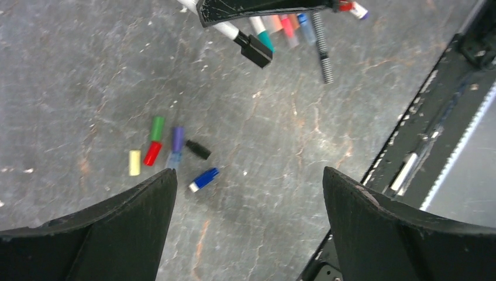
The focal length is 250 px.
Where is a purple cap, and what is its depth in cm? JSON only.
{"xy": [178, 131], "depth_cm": 31.7}
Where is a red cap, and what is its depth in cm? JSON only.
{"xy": [155, 146], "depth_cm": 31.3}
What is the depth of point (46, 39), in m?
0.29
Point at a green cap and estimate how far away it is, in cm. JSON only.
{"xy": [159, 120], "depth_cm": 31.1}
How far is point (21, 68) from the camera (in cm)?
28.4
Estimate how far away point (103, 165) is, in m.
0.31
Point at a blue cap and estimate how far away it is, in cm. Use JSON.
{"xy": [203, 180], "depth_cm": 32.6}
